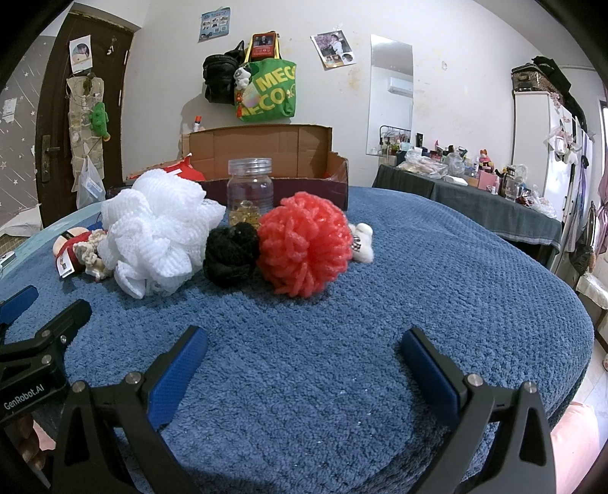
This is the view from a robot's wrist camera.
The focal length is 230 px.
> how about point 340,414, is it farther than 60 millimetres from the camera
Yes or no?
Yes
> What is the distance between the camera and point 459,92? A rough figure will do. Say it as you would aloud.
One thousand nineteen millimetres
> Does the gap between the lens and point 437,322 exceed 280 millimetres? Yes or no?
No
> If I'm looking through this camera, how far away is point 178,247? A rough figure will do. Say it as you would aloud.
One hundred nineteen millimetres
> Report the depth value at point 265,98. A rough figure will do. Say it as you would aloud.
Nine hundred ninety-three millimetres
> Which of point 222,333 or point 495,169 is the shorter distance from the camera?
Point 222,333
